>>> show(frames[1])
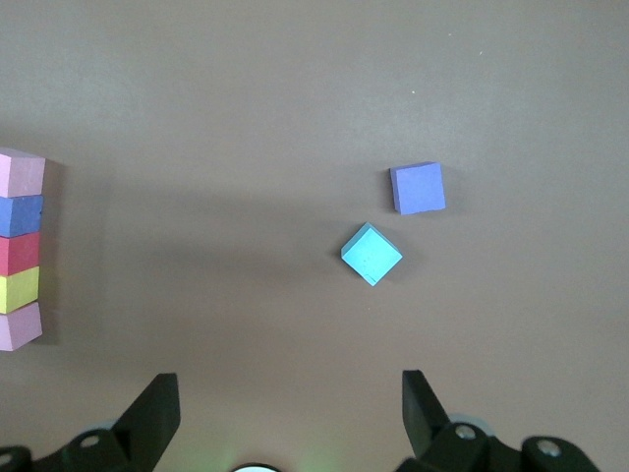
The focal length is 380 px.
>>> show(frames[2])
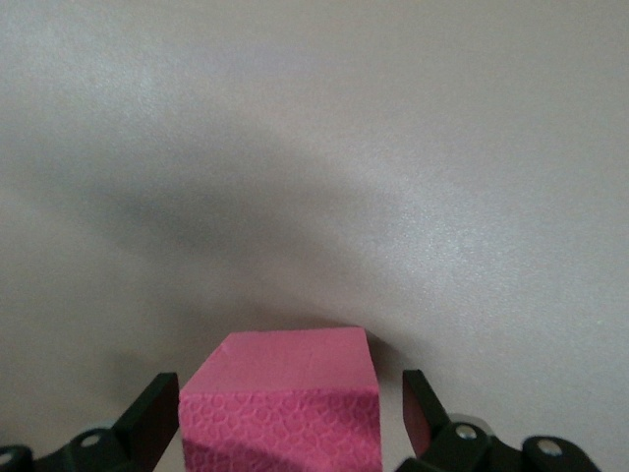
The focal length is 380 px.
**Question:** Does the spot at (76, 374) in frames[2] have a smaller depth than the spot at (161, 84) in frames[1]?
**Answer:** yes

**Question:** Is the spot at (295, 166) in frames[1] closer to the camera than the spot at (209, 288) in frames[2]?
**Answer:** no

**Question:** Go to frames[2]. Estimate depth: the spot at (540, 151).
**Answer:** 16.4 cm

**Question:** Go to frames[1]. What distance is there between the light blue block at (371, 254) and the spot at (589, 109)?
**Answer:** 36.2 cm

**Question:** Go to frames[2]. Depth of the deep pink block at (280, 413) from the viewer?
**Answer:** 11.0 cm

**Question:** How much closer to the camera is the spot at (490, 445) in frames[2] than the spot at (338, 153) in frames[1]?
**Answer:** 45.6 cm

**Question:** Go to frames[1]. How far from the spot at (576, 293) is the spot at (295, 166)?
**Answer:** 46.6 cm

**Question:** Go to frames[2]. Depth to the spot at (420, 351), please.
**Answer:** 17.0 cm

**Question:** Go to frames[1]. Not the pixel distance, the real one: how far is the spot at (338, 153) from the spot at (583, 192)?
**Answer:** 35.7 cm

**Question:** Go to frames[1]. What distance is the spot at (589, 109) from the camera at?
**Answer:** 52.1 cm

